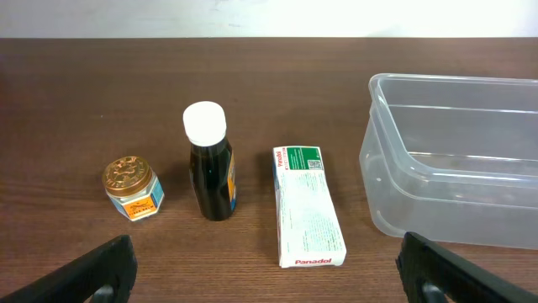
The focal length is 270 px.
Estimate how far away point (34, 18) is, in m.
0.543
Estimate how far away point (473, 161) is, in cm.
32.0
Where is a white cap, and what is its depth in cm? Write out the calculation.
Pixel: (204, 119)
Opposite edges: (204, 101), (204, 146)
Apparent span = 146 - 101 = 45 px
True span ≈ 3.5 cm
Distance from the camera = focal length × true span / apparent span = 270 × 3.5 / 45 = 21.0 cm
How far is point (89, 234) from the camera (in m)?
0.250
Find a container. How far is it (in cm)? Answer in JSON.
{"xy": [449, 151], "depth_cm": 32.3}
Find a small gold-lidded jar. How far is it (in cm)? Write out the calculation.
Pixel: (133, 188)
Opposite edges: (120, 158), (145, 216)
Apparent span = √((145 - 120)² + (216 - 158)²) = 63 px
True span ≈ 5.8 cm
Distance from the camera = focal length × true span / apparent span = 270 × 5.8 / 63 = 24.9 cm
